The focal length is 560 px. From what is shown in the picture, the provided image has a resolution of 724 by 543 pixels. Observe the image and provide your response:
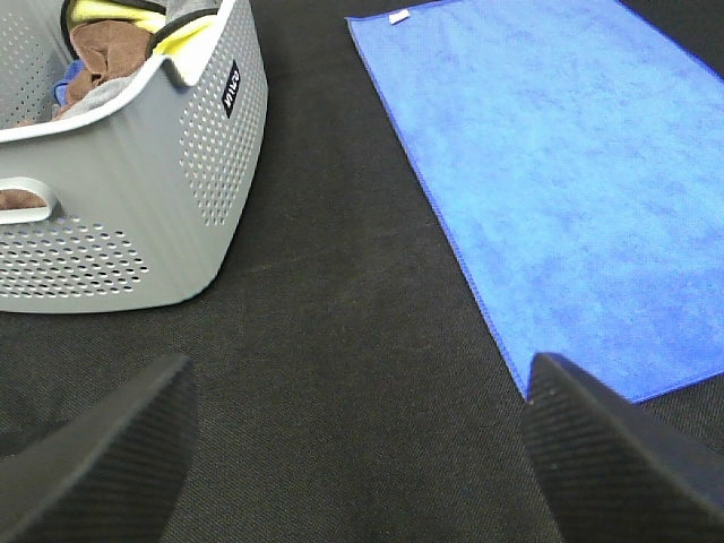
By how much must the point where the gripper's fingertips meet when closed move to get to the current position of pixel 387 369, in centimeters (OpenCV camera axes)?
(2.0, 5.5, 27.6)

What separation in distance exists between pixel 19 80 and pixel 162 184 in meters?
0.335

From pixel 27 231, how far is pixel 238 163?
17.5 cm

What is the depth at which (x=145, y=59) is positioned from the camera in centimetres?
58.1

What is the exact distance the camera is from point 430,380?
0.388m

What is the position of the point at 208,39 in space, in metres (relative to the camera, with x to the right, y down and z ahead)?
(-0.119, -0.163, 0.442)

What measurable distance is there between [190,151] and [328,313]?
0.518ft

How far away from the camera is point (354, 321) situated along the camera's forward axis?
426 mm

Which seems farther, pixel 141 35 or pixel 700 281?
pixel 141 35

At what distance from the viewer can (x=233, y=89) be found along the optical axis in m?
0.482

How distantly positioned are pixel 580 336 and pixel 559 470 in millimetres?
322

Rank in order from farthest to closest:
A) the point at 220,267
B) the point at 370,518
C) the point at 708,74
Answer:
1. the point at 708,74
2. the point at 220,267
3. the point at 370,518

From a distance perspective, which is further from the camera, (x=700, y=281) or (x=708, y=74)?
(x=708, y=74)

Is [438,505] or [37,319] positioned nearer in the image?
[438,505]

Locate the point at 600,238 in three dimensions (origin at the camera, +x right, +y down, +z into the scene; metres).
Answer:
(0.196, -0.007, 0.458)

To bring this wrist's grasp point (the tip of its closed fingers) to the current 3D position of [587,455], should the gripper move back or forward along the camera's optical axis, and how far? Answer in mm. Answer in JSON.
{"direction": "back", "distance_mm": 27}

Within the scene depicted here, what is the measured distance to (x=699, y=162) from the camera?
50.2 centimetres

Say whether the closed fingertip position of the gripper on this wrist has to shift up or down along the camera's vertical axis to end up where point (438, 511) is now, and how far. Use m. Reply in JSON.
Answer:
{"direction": "down", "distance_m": 0.125}

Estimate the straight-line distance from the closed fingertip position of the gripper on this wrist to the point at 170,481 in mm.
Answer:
40

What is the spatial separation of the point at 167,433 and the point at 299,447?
28.0 cm

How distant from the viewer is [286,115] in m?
0.604

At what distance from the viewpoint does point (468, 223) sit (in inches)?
18.91

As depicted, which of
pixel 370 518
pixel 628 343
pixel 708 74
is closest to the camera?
pixel 370 518

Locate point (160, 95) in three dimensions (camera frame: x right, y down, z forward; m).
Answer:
(-0.127, -0.096, 0.357)

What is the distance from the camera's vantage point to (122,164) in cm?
34.3

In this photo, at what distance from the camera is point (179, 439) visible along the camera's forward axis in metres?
0.109

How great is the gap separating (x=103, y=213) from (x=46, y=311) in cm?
14.3
